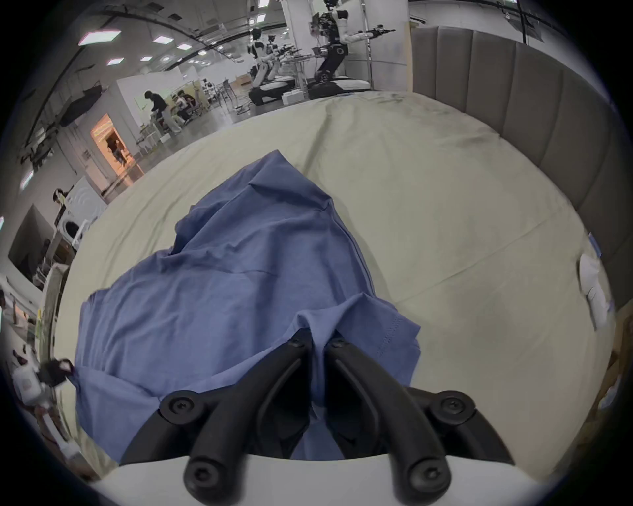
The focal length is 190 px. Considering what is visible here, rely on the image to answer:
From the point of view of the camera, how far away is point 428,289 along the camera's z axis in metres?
0.141

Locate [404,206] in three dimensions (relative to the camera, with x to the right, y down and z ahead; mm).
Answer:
(100, -54, 195)

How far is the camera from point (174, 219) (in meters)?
0.264

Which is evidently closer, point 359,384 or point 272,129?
point 359,384

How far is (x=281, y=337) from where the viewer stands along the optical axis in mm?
132

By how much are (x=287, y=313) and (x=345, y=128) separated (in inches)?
14.81

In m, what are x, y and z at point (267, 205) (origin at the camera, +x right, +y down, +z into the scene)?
(-0.055, -0.054, 0.202)

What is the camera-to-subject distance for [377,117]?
1.201ft

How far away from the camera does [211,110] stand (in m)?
4.109

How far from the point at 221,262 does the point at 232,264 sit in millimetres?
15

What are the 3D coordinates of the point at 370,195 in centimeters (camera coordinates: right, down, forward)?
(6.4, -6.9, 21.1)

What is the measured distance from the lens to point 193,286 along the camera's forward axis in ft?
0.560

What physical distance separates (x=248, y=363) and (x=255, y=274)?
75 mm

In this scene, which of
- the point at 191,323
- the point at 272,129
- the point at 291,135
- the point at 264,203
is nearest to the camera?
the point at 191,323

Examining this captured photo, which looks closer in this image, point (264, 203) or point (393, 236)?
point (393, 236)

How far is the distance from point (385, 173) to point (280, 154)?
0.472 feet

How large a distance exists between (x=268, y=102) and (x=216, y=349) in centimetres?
387.7

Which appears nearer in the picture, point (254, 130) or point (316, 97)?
point (254, 130)

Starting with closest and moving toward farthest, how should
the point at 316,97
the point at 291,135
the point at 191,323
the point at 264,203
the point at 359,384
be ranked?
the point at 359,384 → the point at 191,323 → the point at 264,203 → the point at 291,135 → the point at 316,97

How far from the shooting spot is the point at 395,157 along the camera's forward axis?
9.93 inches

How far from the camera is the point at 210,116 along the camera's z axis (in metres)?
3.426

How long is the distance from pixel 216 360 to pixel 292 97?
3188mm

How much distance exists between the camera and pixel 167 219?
27.1 cm
